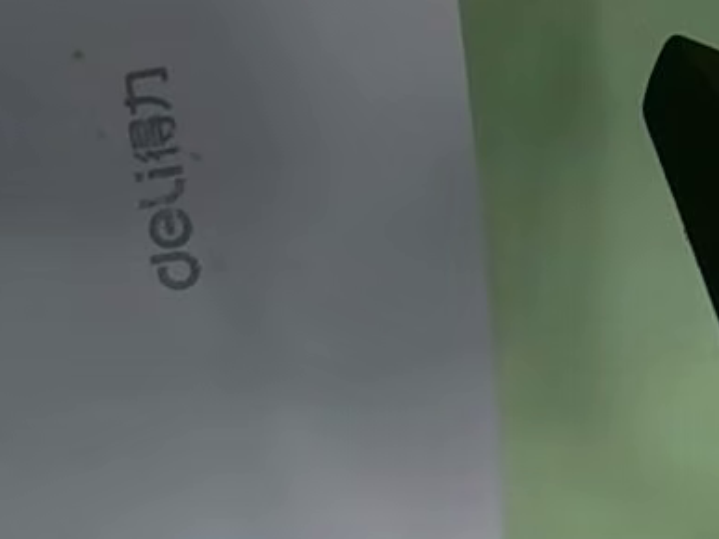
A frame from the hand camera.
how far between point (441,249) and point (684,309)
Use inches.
2.2
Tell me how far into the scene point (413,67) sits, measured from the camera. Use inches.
4.7
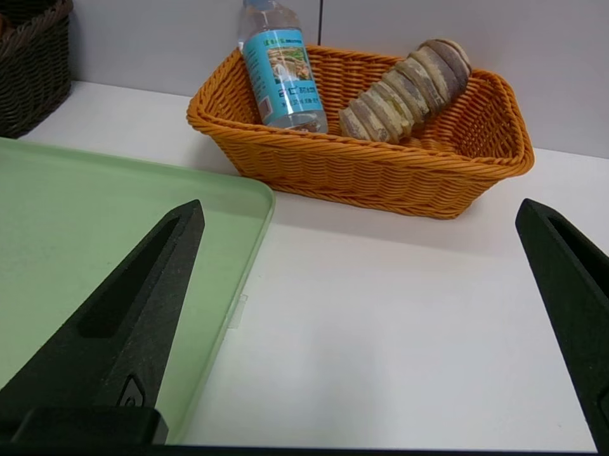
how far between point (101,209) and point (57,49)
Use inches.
9.0
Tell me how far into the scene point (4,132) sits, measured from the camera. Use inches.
17.7
